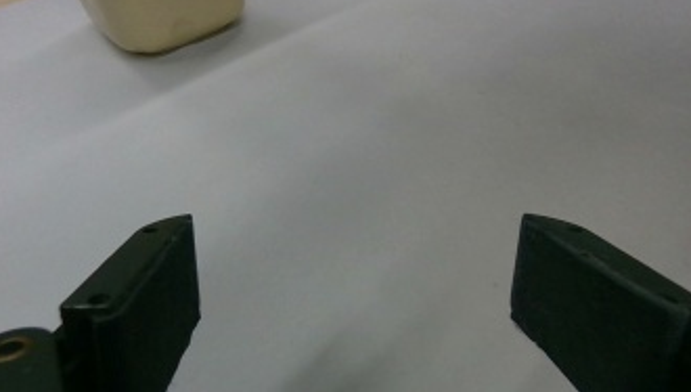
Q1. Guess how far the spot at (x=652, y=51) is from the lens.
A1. 27.0 cm from the camera.

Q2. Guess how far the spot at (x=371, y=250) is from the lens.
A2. 17.2 cm from the camera.

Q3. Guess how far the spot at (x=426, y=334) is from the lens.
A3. 14.9 cm from the camera.

